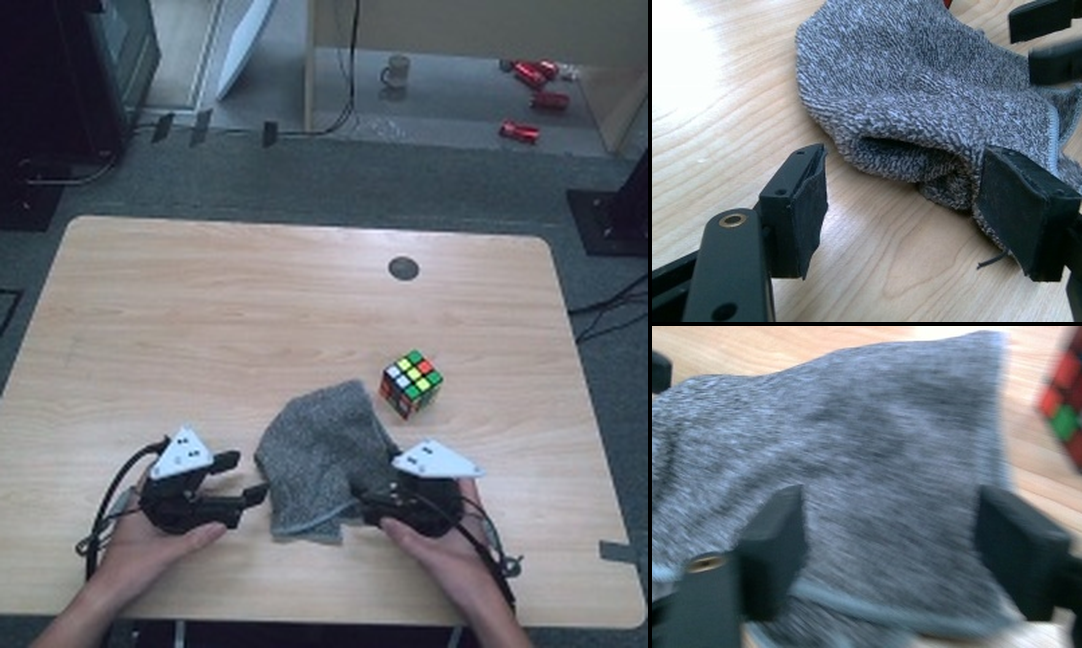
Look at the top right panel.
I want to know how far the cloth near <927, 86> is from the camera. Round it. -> Approximately 16 cm
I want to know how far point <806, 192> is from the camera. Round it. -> Approximately 8 cm
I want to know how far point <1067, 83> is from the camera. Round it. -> Approximately 16 cm
